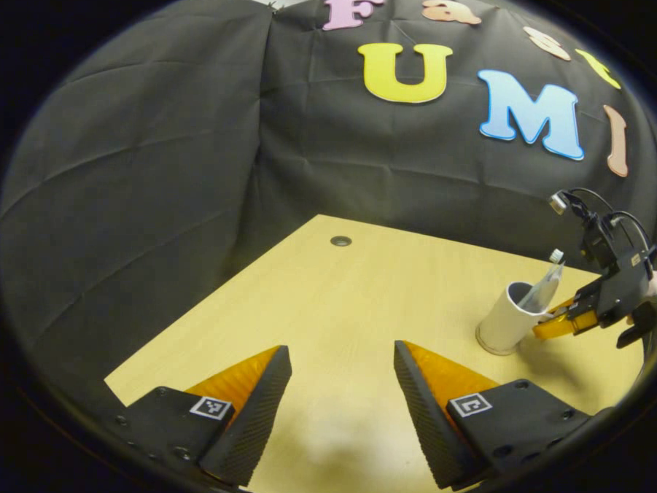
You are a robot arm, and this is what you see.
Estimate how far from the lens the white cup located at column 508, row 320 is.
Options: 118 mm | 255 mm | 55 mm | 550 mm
255 mm
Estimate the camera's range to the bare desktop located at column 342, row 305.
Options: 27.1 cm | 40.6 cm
40.6 cm
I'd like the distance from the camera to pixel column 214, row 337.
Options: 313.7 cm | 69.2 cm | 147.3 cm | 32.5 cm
32.5 cm
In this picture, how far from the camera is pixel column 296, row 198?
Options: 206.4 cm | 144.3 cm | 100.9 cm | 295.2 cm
100.9 cm
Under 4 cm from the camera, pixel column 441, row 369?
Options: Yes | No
No
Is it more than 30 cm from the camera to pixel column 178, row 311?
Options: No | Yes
Yes
